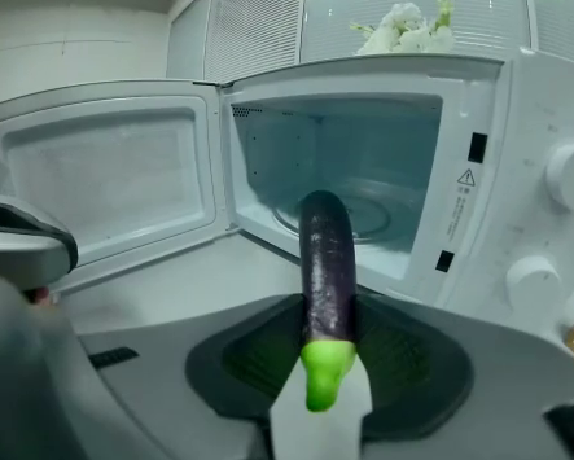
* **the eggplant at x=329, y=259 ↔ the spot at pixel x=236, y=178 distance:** 25.2 cm.
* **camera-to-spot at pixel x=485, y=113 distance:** 7.7 cm.
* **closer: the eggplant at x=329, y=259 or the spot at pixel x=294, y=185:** The eggplant at x=329, y=259.
